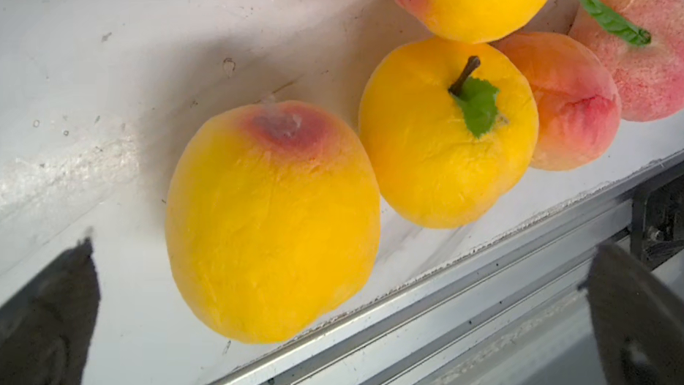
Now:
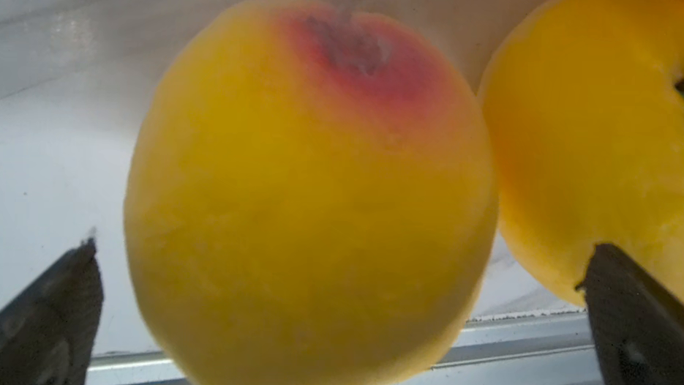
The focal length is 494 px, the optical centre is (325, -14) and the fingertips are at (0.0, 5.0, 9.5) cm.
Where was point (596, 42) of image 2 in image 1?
[407, 78]
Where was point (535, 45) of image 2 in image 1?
[376, 90]
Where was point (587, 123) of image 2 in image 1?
[409, 124]
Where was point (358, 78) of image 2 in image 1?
[288, 139]
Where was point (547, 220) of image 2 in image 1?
[400, 183]
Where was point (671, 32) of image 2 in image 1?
[440, 62]
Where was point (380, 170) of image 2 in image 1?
[306, 178]
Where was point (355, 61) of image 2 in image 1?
[284, 132]
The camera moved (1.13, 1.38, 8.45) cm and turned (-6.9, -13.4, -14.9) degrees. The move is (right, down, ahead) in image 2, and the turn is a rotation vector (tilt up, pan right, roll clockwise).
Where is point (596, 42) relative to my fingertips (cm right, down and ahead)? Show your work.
Match in image 1: (407, 78)
Lens distortion: small
Corrected for the turn = (407, 78) rotated by (6.9, 13.4, 14.9) degrees = (508, 56)
Parallax in x = 508 - 596 = -88 px
Pixels from centre = 508 - 325 = 183 px
Depth = (focal length · move right - pixels from centre · move ahead) / parallax = (494 · 1.13 - 183 · 8.45) / (-88) = (558.22 - 1546.35) / (-88) = -988.13 / (-88) = 11.2 cm
Right of the camera = (x - centre x) · depth / focal length = (596 - 325) · 11.2 / 494 = 6.1 cm
Down from the camera = (y - centre y) · depth / focal length = (42 - (-14)) · 11.2 / 494 = 1.3 cm
Offset = (right, down, depth) - fingertips = (6.1, 1.3, 11.2) - (0.0, 5.0, 9.5) = (6.1, -3.7, 1.7) cm
Between the fingers? no
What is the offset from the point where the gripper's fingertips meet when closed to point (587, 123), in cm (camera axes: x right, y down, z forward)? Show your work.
Match in image 1: (409, 124)
Lens distortion: small
Corrected for the turn = (409, 124) rotated by (6.9, 13.4, 14.9) degrees = (496, 101)
Parallax in x = 496 - 587 = -91 px
Pixels from centre = 496 - 325 = 171 px
Depth = (focal length · move right - pixels from centre · move ahead) / parallax = (494 · 1.13 - 171 · 8.45) / (-91) = (558.22 - 1444.95) / (-91) = -886.73 / (-91) = 9.7 cm
Right of the camera ≈ 5.1 cm
Down from the camera ≈ 2.5 cm
Offset = (right, down, depth) - fingertips = (5.1, 2.5, 9.7) - (0.0, 5.0, 9.5) = (5.1, -2.5, 0.2) cm
Between the fingers? no
